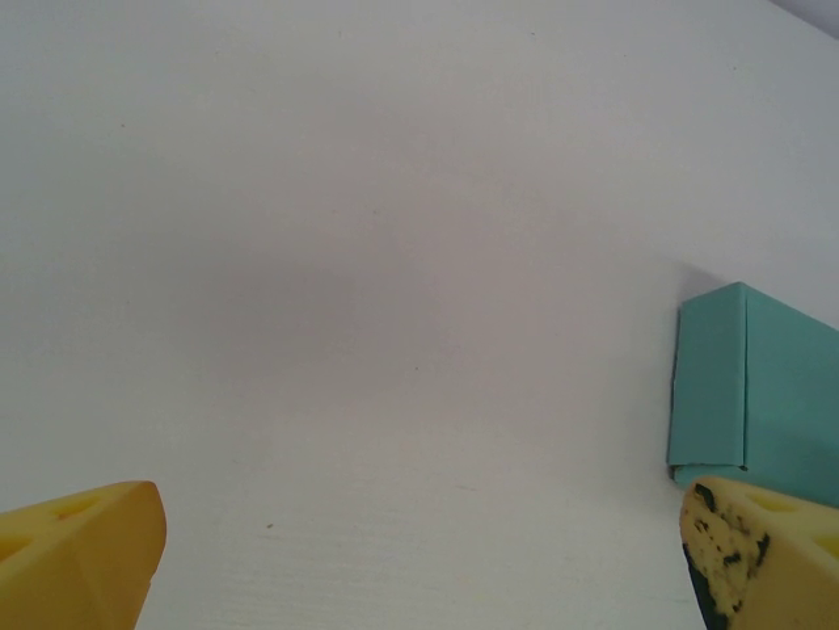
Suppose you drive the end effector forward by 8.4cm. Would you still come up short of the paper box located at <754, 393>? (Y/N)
Y
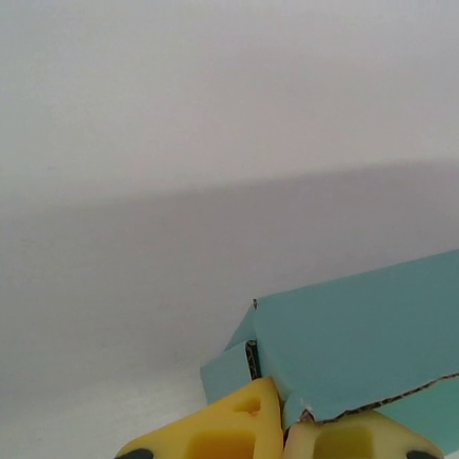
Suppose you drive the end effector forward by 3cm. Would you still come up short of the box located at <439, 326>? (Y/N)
N
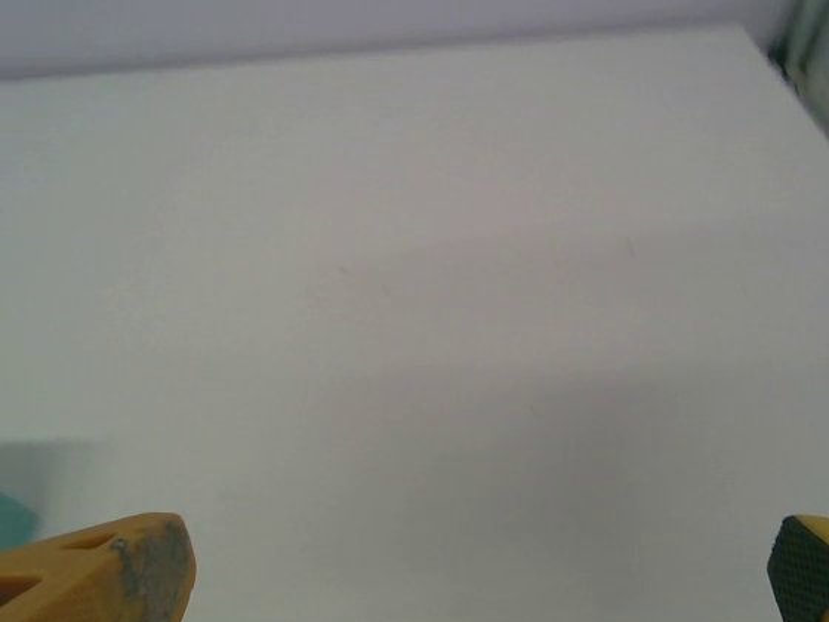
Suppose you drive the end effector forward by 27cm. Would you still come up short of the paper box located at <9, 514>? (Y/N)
N
